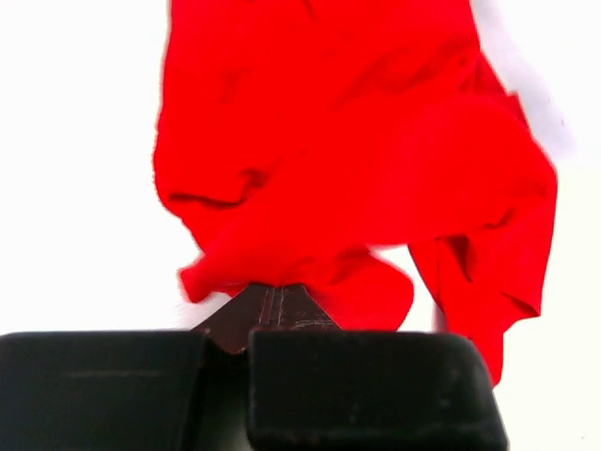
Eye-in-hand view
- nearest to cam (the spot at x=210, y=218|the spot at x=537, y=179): The spot at x=210, y=218
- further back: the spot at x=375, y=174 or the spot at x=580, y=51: The spot at x=580, y=51
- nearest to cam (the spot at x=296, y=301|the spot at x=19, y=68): The spot at x=296, y=301
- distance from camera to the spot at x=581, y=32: 327 millimeters
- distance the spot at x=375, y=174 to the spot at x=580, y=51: 264 millimeters
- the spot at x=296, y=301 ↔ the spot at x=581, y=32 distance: 394 millimeters
